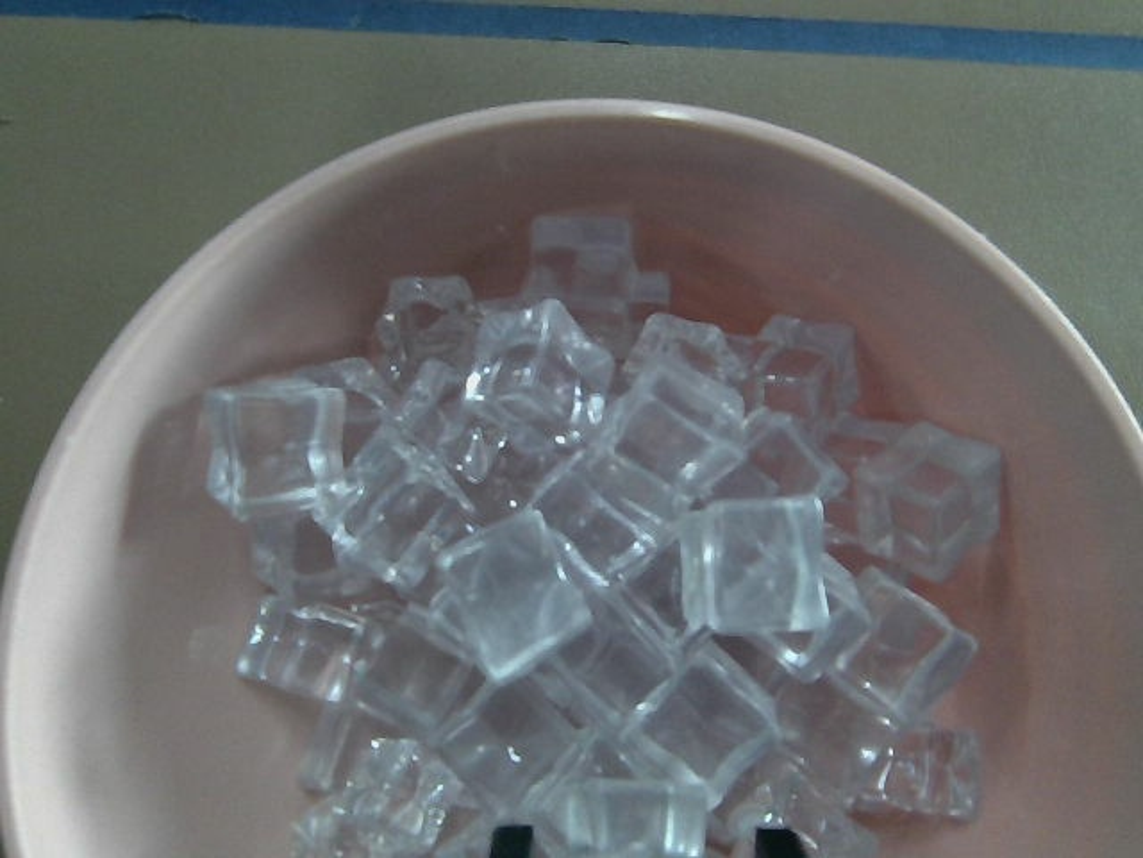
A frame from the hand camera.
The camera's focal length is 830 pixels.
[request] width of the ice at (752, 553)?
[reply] 2.4 centimeters
